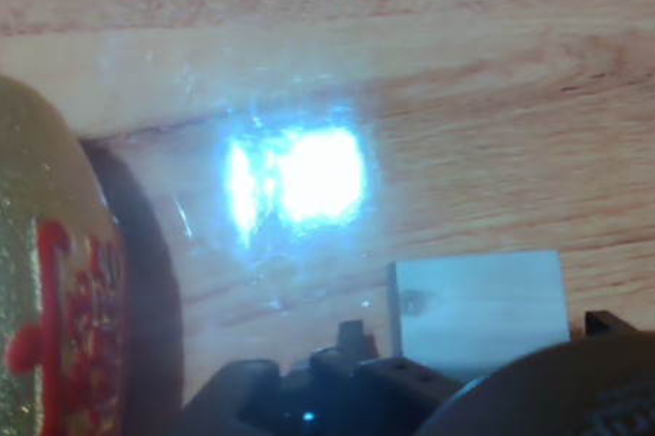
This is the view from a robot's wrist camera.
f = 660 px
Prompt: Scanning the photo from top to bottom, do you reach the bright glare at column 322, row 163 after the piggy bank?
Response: No.

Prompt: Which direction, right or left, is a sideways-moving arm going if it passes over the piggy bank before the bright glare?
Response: Right.

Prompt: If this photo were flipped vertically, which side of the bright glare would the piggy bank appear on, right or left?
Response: Left.

